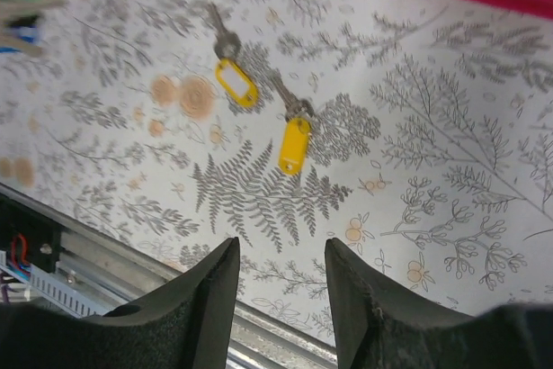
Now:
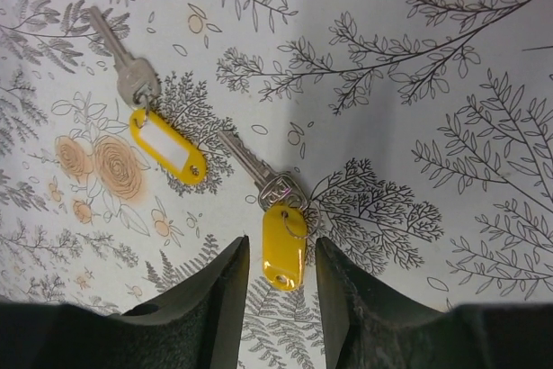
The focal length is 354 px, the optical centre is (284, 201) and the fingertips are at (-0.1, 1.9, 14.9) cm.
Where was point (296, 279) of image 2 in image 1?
[297, 166]
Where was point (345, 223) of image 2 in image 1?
[331, 130]
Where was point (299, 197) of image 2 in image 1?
[309, 114]
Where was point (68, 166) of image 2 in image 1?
[157, 95]
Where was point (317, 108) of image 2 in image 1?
[327, 66]
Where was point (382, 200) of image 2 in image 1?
[352, 116]
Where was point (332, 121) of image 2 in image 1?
[333, 74]
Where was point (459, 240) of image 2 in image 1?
[387, 137]
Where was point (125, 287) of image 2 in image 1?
[171, 185]
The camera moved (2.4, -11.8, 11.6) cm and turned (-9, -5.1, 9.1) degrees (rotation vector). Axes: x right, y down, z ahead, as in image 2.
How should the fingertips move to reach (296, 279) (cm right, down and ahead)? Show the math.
Match in image 1: (297, 166)
Lens distortion: small
Without the rotation = (297, 166) rotated by (9, 5.1, -9.1) degrees = (319, 104)
Parallax in y = 104 - 279 = -175 px
Pixels from centre = 104 - 201 = -97 px
Depth = (focal length * move down - pixels from centre * move ahead) / parallax = (354 * (-11.8) - (-97) * 11.6) / (-175) = (-4177.2 - (-1125.2)) / (-175) = -3052 / (-175) = 17.4 cm
Right of the camera = (x - centre x) * depth / focal length = (296 - 284) * 17.4 / 354 = 0.6 cm
Down from the camera = (y - centre y) * depth / focal length = (279 - 201) * 17.4 / 354 = 3.8 cm
Offset = (right, down, depth) - fingertips = (0.6, 3.8, 17.4) - (-0.1, 1.9, 14.9) = (0.7, 1.9, 2.5) cm
Between the fingers? no
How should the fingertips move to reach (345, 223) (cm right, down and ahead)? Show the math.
Match in image 1: (331, 130)
Lens distortion: small
Without the rotation = (331, 130) rotated by (9, 5.1, -9.1) degrees = (349, 59)
Parallax in y = 59 - 223 = -164 px
Pixels from centre = 59 - 201 = -142 px
Depth = (focal length * move down - pixels from centre * move ahead) / parallax = (354 * (-11.8) - (-142) * 11.6) / (-164) = (-4177.2 - (-1647.2)) / (-164) = -2530 / (-164) = 15.4 cm
Right of the camera = (x - centre x) * depth / focal length = (345 - 284) * 15.4 / 354 = 2.7 cm
Down from the camera = (y - centre y) * depth / focal length = (223 - 201) * 15.4 / 354 = 1.0 cm
Offset = (right, down, depth) - fingertips = (2.7, 1.0, 15.4) - (-0.1, 1.9, 14.9) = (2.8, -0.9, 0.5) cm
Between the fingers? maybe
